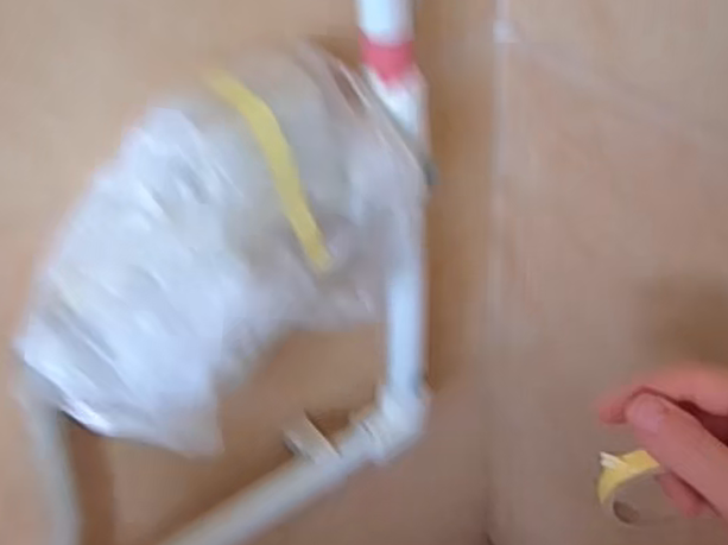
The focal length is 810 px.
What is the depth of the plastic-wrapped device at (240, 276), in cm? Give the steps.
Edges: (37, 393), (383, 107)
Actual size ~ 17.0 cm
Size in the image = sqrt((383 - 37)**2 + (393 - 107)**2) = 449 px
Depth = focal length * actual size / size in the image = 810 * 17.0 / 449 = 30.7 cm
